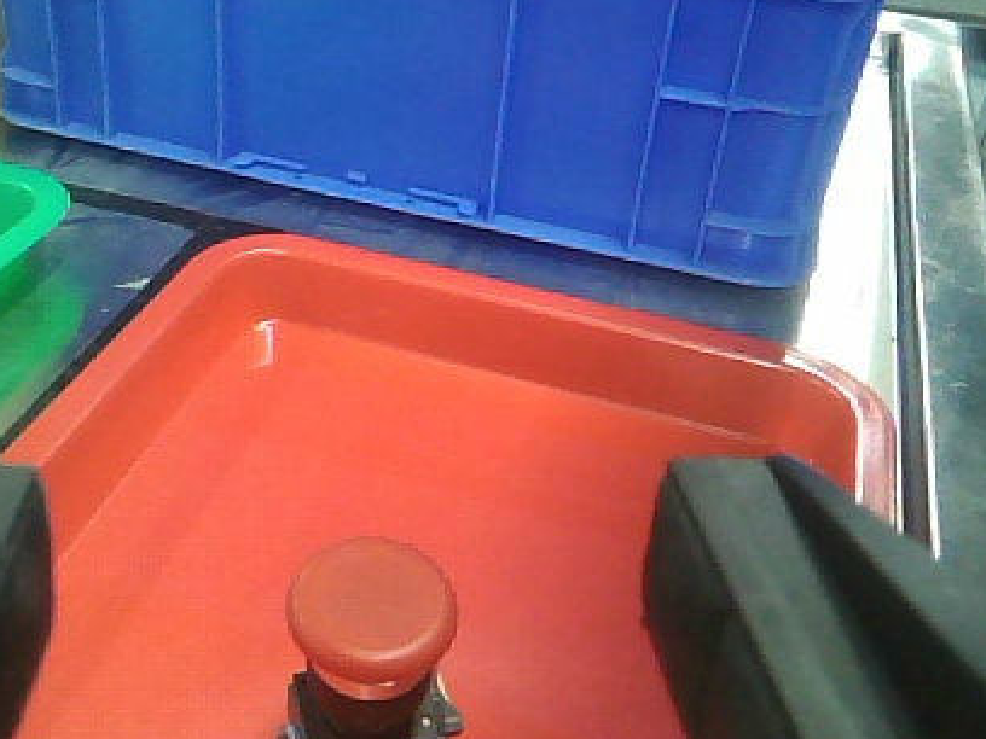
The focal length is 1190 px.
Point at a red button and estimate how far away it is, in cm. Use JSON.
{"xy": [368, 604], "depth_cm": 26.8}
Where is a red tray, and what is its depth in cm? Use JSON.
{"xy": [308, 397], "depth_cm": 44.8}
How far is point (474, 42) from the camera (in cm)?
51.9
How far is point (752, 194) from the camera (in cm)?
50.3
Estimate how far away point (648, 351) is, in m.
0.44
